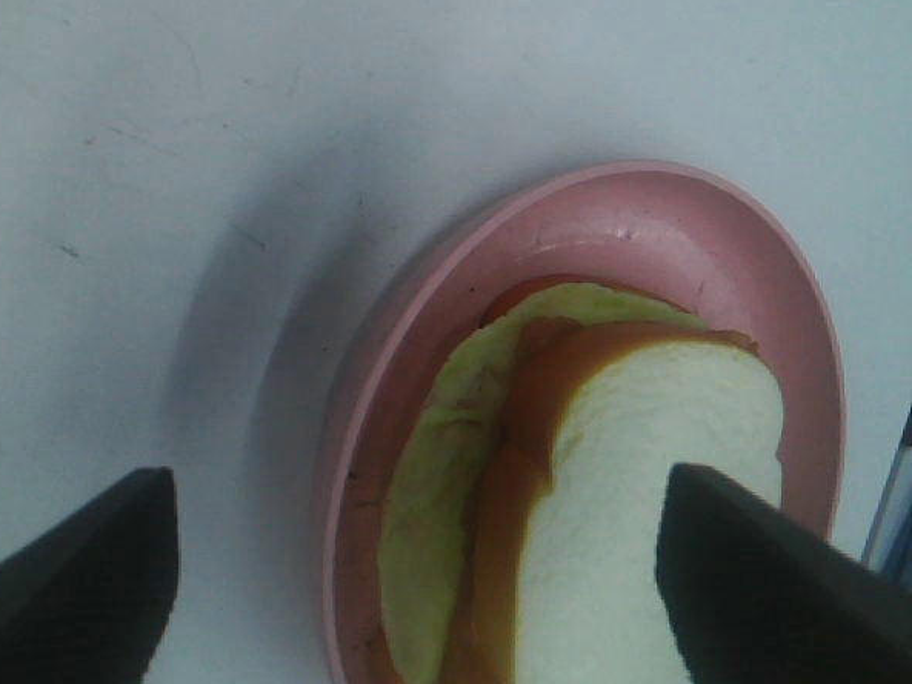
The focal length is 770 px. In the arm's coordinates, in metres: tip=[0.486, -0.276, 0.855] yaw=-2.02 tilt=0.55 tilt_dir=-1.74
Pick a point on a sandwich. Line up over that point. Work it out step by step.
Sandwich: pixel (605, 521)
Spot straight below the gripper: (220, 366)
Offset right in the image ≈ 0.086 m
Offset up in the image ≈ -0.041 m
Image right, in the arm's axes = (cos(yaw), sin(yaw)) = (cos(-2.02), sin(-2.02)) = (-0.434, -0.901)
Image up, in the arm's axes = (-sin(yaw), cos(yaw)) = (0.901, -0.434)
Move = offset right · image right + offset up · image up = 0.086 · (-0.434, -0.901) + (-0.041) · (0.901, -0.434) = (-0.074, -0.060) m
New position = tip + move = (0.486, -0.276) + (-0.074, -0.060) = (0.412, -0.336) m
Length of the move = √((-0.074)² + (-0.060)²) = 0.095 m
Lined up before the move (within 0.02 m)? 0.095 ≥ 0.02, so no
